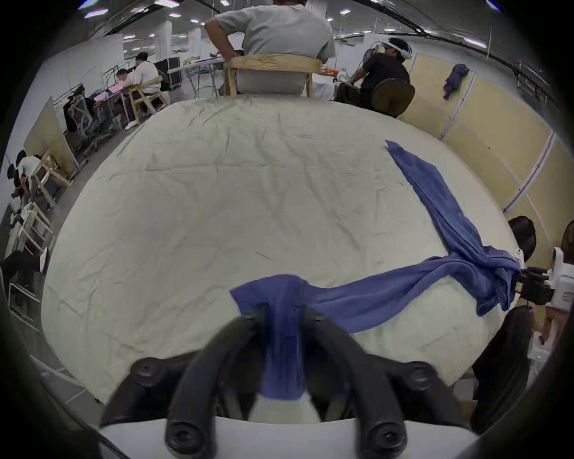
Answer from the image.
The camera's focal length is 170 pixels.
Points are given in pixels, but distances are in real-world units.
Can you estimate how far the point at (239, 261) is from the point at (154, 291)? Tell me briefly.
approx 12.6 cm
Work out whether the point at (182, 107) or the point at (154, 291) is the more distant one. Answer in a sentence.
The more distant is the point at (182, 107).
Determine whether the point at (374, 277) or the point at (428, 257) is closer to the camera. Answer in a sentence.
The point at (374, 277) is the nearer one.
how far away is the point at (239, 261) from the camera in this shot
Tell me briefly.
Around 20.7 cm.
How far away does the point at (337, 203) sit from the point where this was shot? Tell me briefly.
Looks like 27.9 cm.
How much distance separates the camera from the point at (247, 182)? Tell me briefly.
Roughly 28.6 cm from the viewpoint.
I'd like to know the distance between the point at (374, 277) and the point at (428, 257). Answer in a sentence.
That's roughly 14.5 cm.
